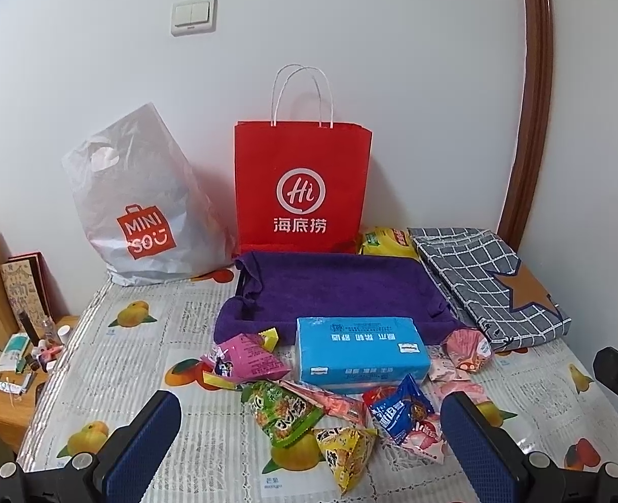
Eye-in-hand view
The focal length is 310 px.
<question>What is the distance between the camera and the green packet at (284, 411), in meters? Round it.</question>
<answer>0.28 m</answer>
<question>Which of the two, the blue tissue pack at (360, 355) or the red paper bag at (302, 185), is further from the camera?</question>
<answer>the red paper bag</answer>
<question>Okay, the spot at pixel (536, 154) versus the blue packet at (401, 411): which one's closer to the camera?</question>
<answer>the blue packet at (401, 411)</answer>
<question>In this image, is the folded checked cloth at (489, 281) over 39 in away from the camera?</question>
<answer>no</answer>
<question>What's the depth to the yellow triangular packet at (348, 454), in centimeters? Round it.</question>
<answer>23 cm</answer>
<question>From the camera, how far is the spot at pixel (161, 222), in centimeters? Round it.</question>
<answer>48 cm</answer>
